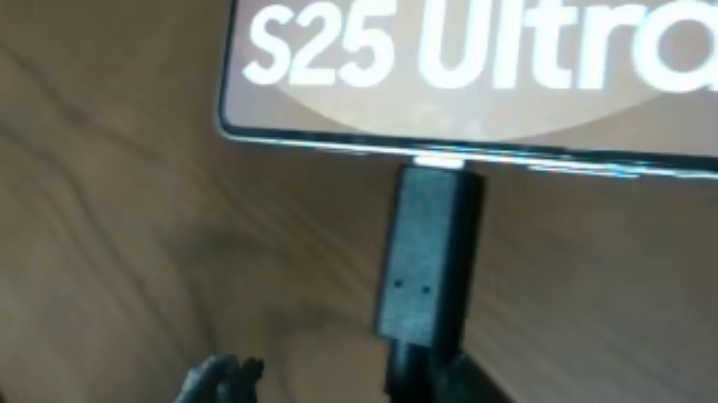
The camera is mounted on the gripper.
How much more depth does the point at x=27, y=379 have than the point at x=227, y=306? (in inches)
3.2 in

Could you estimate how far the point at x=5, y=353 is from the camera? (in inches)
19.5 in

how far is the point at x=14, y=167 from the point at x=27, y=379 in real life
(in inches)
7.6 in

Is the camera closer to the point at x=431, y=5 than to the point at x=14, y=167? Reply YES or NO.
YES

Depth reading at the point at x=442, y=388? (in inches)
3.3 in

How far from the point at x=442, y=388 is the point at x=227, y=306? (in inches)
12.5 in

